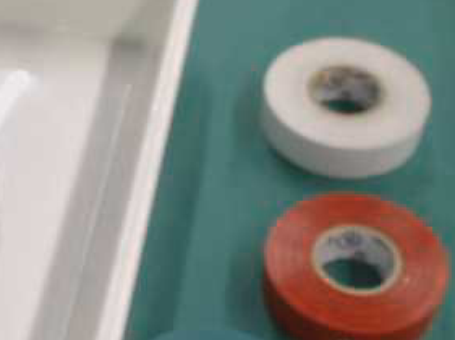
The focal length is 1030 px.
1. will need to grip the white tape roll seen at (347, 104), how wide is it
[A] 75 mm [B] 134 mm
[A] 75 mm
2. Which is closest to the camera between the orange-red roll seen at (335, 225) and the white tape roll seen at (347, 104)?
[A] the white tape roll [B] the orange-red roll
[B] the orange-red roll
